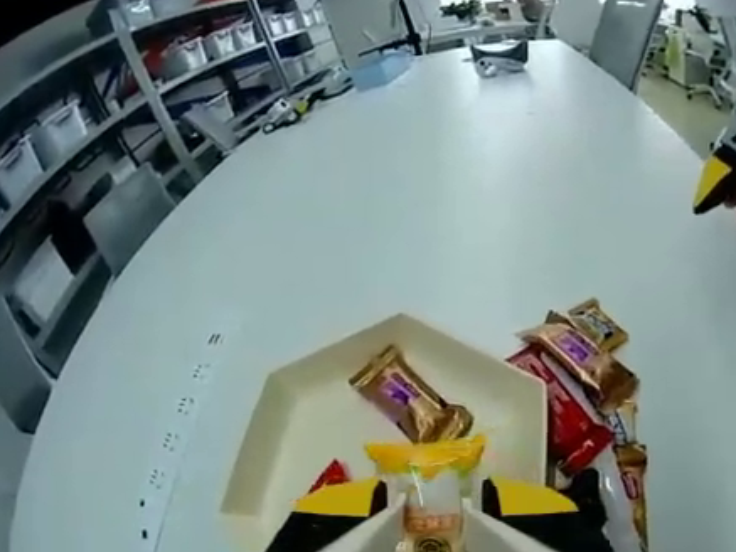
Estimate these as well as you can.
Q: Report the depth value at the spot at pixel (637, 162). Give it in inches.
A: 13.4 inches
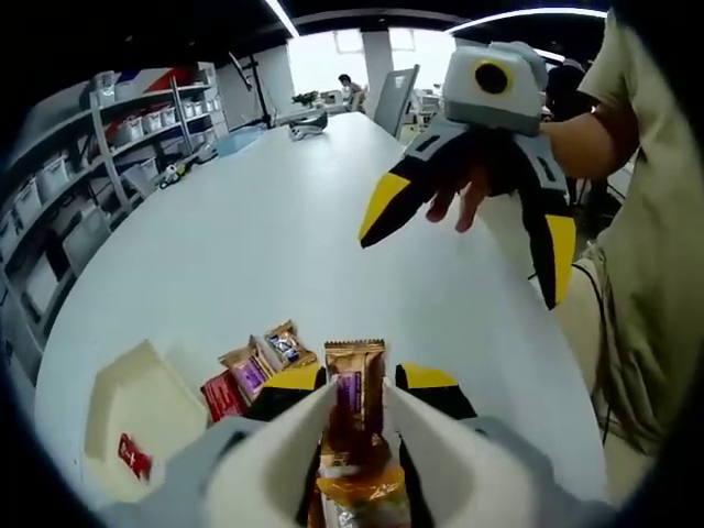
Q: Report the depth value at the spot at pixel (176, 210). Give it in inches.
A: 18.6 inches
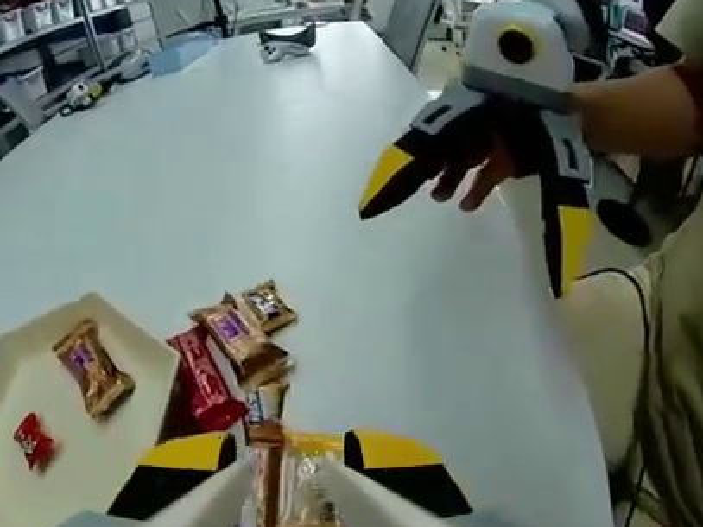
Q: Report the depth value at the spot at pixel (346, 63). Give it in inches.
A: 31.2 inches
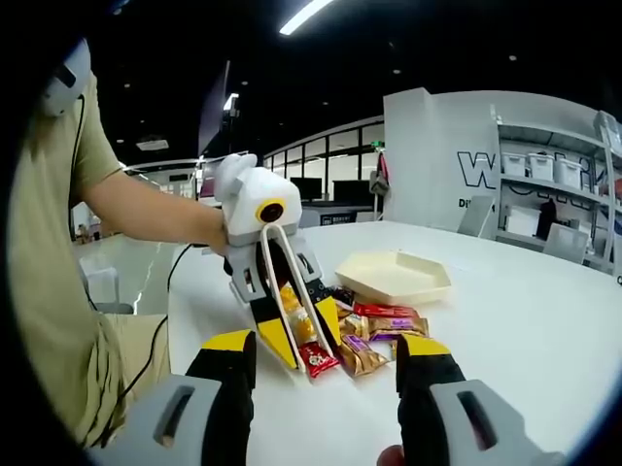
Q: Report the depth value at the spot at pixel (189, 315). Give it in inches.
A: 9.2 inches
